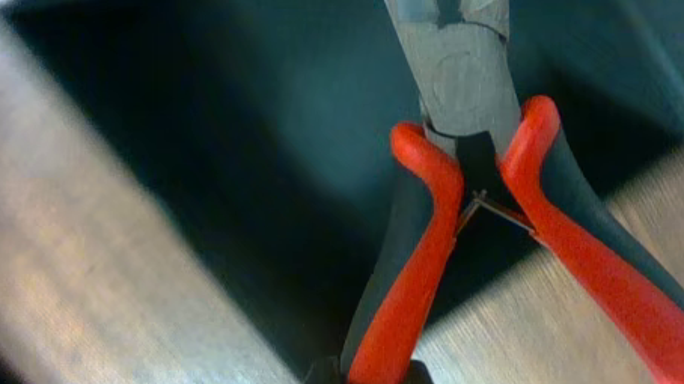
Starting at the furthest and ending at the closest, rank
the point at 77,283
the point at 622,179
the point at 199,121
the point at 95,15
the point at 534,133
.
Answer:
the point at 77,283, the point at 199,121, the point at 95,15, the point at 622,179, the point at 534,133

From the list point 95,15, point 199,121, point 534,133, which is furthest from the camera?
point 199,121

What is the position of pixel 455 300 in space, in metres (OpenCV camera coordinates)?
(0.048, 0.045, 0.200)

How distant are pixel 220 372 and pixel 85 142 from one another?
0.496 feet

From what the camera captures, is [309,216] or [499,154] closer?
[499,154]

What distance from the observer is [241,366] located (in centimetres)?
28.9

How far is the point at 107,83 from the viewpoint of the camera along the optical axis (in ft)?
0.721

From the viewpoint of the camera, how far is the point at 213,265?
197 millimetres

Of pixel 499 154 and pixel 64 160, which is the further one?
pixel 64 160

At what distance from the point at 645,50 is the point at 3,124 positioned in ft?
1.021

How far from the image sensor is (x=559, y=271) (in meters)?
0.268

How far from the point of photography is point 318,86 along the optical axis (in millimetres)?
260

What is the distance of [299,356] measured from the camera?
0.203 meters

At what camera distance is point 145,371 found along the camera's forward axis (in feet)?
0.961

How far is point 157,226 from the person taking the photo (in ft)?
0.913

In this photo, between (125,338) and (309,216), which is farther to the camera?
(125,338)

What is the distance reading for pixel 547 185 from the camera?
7.8 cm

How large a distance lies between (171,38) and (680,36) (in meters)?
0.231

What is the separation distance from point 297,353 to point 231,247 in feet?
0.187

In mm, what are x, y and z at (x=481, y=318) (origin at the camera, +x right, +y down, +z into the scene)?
(80, 73, 275)

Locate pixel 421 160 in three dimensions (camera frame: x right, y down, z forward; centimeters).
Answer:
(1.3, -0.5, 8.2)

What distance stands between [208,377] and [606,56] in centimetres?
26.8

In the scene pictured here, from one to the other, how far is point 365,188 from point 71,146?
16.2 cm
